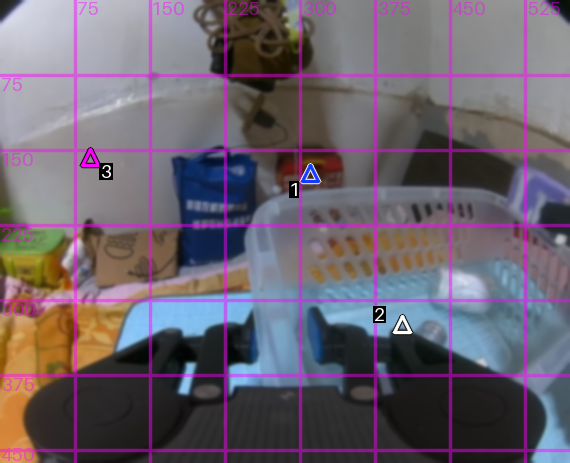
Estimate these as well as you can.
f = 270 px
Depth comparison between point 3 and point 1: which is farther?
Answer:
Point 1
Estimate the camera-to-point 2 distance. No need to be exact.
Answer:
23 centimetres
